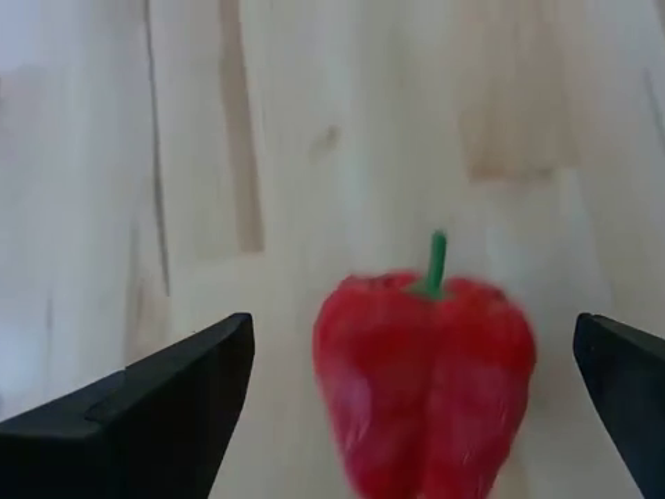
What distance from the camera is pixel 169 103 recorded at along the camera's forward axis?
0.214 metres

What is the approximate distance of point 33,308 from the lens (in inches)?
8.25

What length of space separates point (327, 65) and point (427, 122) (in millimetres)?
53

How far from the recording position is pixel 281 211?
19.3cm

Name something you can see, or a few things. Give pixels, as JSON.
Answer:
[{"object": "red pepper", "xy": [421, 363]}]

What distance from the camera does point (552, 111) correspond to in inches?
6.96

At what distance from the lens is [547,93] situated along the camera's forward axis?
7.03 inches

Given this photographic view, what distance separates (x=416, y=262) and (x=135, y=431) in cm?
12.9

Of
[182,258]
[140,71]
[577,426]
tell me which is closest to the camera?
[577,426]

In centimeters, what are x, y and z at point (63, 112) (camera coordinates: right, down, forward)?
(-12.7, -6.5, 22.5)

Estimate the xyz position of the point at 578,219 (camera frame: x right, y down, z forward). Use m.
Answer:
(0.097, -0.012, 0.167)

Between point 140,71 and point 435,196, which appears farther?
point 140,71

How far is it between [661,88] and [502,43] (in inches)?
2.64

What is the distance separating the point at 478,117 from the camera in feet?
0.600

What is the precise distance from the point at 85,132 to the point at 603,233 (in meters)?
0.232

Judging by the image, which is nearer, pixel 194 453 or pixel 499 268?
pixel 194 453

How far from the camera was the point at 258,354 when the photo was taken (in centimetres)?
18.5

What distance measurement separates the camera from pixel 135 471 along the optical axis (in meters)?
0.066
